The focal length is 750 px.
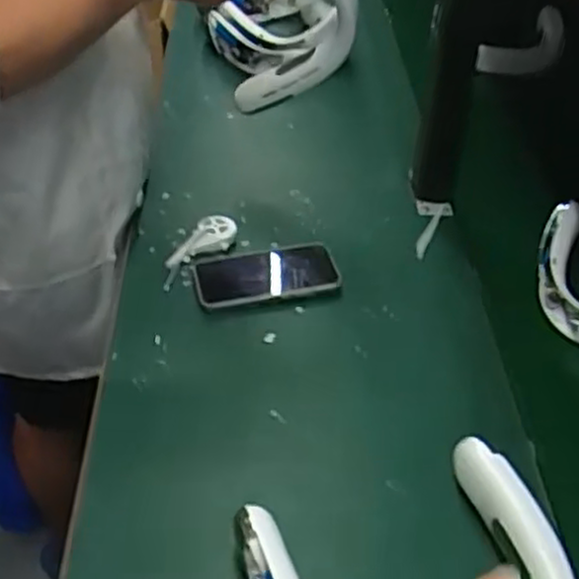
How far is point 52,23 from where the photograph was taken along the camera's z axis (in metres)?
0.647

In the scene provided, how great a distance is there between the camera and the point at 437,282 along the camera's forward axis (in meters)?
0.838

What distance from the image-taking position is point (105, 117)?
765 mm

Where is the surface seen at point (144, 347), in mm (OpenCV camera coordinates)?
(-144, 58, 747)

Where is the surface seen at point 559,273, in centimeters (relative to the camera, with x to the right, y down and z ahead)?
(28.4, -1.7, 80.2)

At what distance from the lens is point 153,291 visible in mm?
818

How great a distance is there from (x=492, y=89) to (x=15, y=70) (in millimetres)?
693

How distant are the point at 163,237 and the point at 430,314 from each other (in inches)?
12.46

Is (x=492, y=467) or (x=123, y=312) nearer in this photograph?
(x=492, y=467)

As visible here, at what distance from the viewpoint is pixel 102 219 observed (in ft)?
2.745

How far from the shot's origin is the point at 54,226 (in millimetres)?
810

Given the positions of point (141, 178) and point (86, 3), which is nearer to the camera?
point (86, 3)

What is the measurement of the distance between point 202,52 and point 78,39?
666mm

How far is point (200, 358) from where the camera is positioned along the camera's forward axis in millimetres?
740

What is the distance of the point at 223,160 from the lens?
96.5cm

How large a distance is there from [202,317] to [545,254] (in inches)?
14.77

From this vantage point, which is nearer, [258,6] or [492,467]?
[492,467]

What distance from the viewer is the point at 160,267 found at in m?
0.850

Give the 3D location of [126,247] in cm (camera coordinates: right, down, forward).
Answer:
(-19.0, -4.9, 87.2)

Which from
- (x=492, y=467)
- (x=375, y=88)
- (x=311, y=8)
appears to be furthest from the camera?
(x=311, y=8)

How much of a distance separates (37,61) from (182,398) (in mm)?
341

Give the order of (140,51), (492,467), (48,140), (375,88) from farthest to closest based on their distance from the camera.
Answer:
(375,88), (140,51), (48,140), (492,467)

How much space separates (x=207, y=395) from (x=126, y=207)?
0.949 feet
